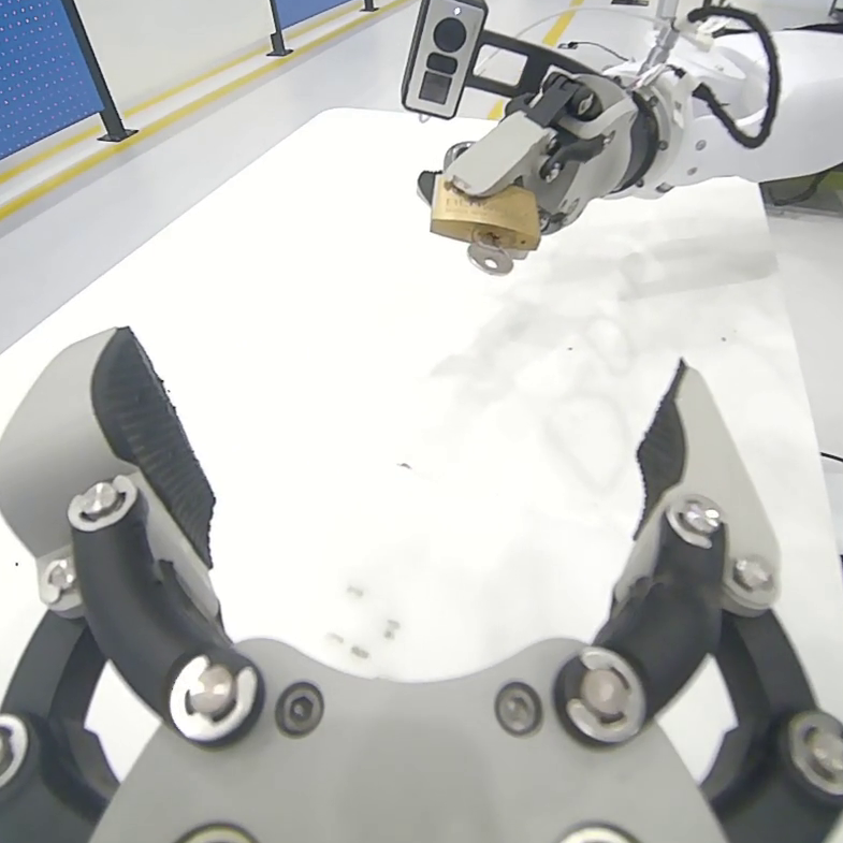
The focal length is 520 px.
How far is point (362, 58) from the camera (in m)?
3.293
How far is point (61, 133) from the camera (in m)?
2.252
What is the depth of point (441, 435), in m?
0.333
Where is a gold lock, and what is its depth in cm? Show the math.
Pixel: (504, 218)
Endpoints: (432, 207), (540, 222)
Size in the image = √((540 - 432)² + (222 - 207)²) = 109 px
Actual size ≈ 4.5 cm
Depth = focal length × actual size / size in the image = 520 × 4.5 / 109 = 21.5 cm
